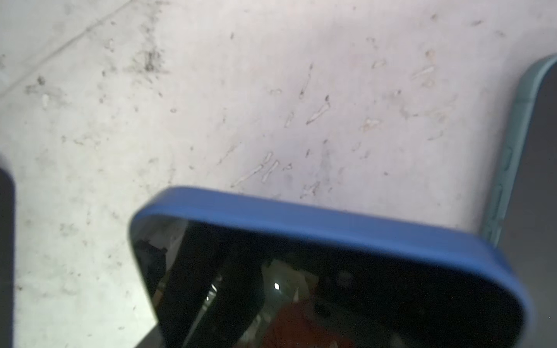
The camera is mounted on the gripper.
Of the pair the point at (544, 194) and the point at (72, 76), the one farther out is the point at (72, 76).
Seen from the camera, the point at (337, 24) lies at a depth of nine centimetres.
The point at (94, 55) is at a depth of ten centimetres.
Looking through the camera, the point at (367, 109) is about nine centimetres away.
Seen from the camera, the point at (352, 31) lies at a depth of nine centimetres.
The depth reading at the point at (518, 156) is eight centimetres.
